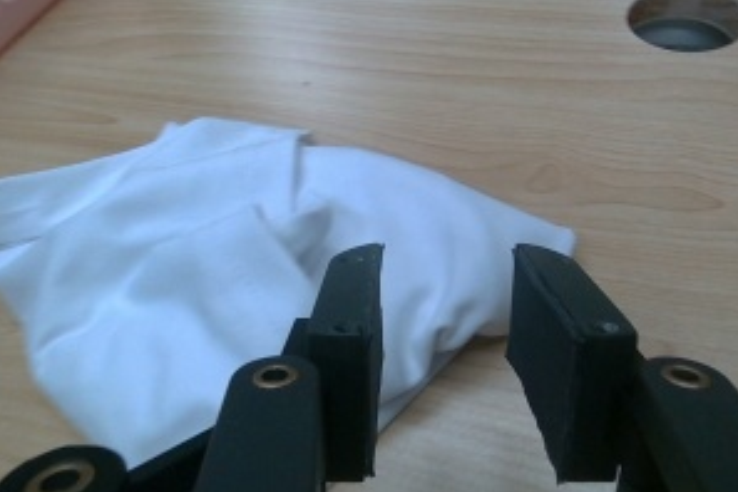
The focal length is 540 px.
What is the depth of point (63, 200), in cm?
19.5
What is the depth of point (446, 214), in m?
0.17
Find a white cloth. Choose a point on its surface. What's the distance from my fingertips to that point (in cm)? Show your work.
Where the fingertips would meet: pixel (446, 287), depth ≈ 11.2 cm
White cloth: pixel (147, 314), depth ≈ 15.1 cm
Ahead = object depth - fingertip depth = 15.1 - 11.2 = 3.9 cm
Right of the fingertips ≈ -8.1 cm
Down from the fingertips ≈ 1.0 cm
Total distance = √(ahead² + right² + down²) = √(3.9² + (-8.1)² + 1.0²) = 9.0 cm
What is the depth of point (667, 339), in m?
0.16
